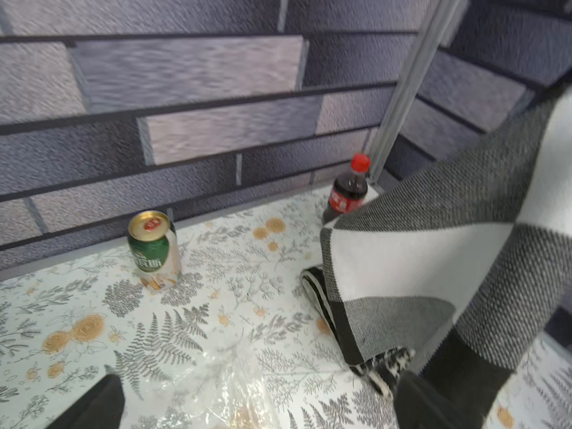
1. Which edge of the green can seen at 154,249, left or right as the camera sees it, should a person grab to hold it at the end nearest the gripper?
Right
2. To get the green can seen at 154,249 closer to the gripper, should someone slide it right or left in the camera image?
Right
3. Rotate the picture 90 degrees anticlockwise: which edge, bottom or top, is the folded houndstooth cloth seen at 386,364 now closer to?
Top
